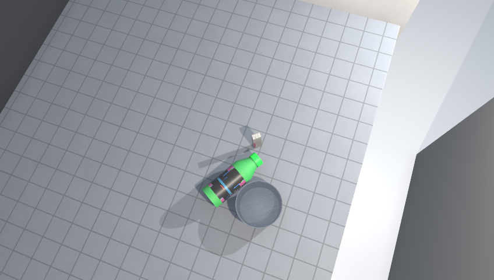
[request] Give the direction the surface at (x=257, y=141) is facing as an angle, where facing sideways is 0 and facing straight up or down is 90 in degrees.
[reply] 1
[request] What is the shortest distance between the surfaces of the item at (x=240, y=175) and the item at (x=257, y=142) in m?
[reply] 0.016
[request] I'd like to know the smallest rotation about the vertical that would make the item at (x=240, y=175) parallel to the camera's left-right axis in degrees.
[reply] 40
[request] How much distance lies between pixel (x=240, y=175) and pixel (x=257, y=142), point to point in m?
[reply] 0.082
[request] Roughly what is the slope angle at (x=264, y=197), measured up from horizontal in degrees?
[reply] 0
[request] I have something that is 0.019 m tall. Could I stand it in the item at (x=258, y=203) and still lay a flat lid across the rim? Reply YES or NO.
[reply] YES
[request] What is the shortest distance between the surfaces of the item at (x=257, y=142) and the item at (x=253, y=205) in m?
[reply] 0.081
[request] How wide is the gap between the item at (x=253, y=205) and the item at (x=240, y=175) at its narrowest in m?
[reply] 0.007
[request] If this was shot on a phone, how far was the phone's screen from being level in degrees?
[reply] 19
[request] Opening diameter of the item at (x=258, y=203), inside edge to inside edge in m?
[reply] 0.091
